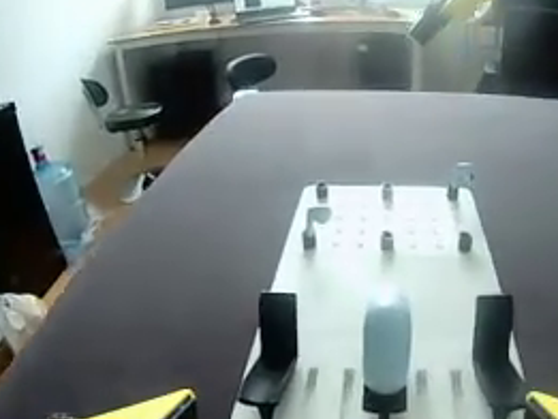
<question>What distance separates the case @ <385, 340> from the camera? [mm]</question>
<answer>Around 190 millimetres.</answer>
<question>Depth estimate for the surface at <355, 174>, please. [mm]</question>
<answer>Estimated at 463 millimetres.</answer>
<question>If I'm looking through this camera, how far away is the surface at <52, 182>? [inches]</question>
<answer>That's 63.7 inches.</answer>
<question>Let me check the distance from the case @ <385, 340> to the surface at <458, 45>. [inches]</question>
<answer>Around 90.9 inches.</answer>
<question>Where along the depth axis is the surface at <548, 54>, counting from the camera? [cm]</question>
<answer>The depth is 131.8 centimetres.</answer>
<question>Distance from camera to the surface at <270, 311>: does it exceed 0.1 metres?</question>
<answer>Yes.</answer>
